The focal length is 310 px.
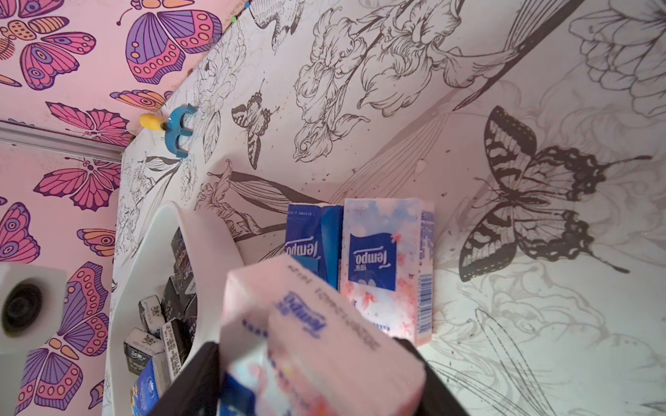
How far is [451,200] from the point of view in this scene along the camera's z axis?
0.190 metres

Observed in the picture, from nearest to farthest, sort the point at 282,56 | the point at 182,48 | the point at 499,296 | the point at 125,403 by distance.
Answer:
the point at 499,296 < the point at 282,56 < the point at 125,403 < the point at 182,48

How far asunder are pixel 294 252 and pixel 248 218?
0.114 m

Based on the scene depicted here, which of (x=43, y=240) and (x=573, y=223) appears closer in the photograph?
(x=573, y=223)

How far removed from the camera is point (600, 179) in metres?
0.149

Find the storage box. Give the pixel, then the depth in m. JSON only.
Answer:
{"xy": [163, 237], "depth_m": 0.360}

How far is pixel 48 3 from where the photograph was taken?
0.363m

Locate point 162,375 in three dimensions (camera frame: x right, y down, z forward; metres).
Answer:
(-0.179, 0.162, 0.316)

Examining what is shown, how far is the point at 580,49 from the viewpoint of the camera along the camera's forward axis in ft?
0.510

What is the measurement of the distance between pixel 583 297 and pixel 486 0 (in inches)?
6.21

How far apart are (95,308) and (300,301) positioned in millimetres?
799

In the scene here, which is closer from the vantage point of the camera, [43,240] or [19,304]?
[19,304]

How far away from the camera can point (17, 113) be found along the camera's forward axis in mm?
558

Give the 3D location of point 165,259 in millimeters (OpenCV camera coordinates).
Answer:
(-218, 62, 382)

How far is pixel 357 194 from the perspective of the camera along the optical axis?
0.769 ft

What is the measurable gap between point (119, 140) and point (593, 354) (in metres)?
0.866

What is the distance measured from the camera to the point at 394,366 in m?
0.076

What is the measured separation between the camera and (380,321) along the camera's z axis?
0.593 ft
